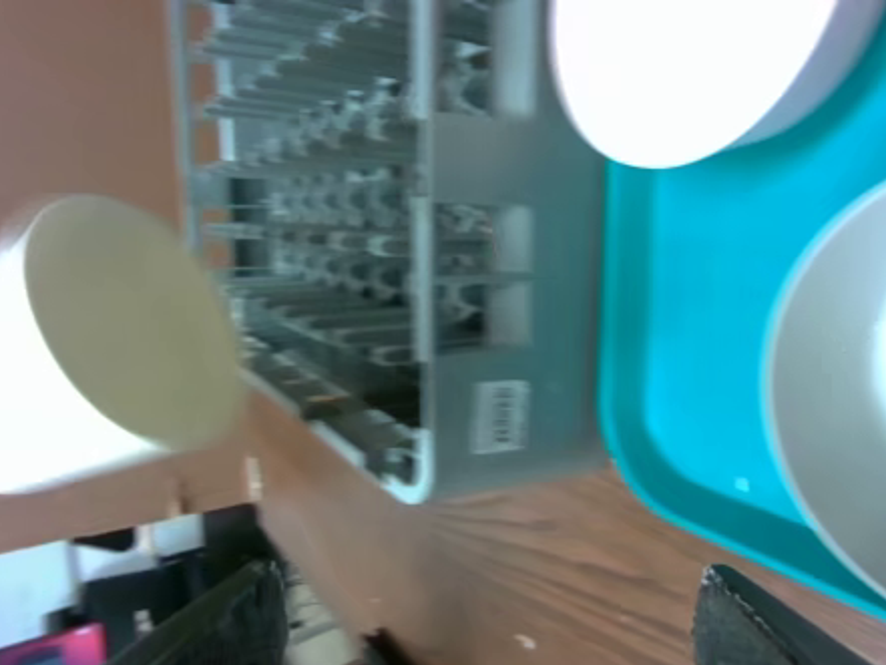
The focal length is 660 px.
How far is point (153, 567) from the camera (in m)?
2.800
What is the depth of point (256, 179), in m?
0.660
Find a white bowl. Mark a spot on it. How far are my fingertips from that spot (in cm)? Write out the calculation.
Where the fingertips would meet: pixel (485, 598), depth ≈ 9.5 cm
White bowl: pixel (690, 77), depth ≈ 22.4 cm
Forward = object depth − fingertip depth = 22.4 − 9.5 = 12.9 cm
Right of the fingertips ≈ 7.0 cm
Down from the fingertips ≈ -13.2 cm
Straight-line distance = √(forward² + right² + down²) = √(12.9² + 7.0² + (-13.2)²) = 19.7 cm
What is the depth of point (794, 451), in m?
0.199
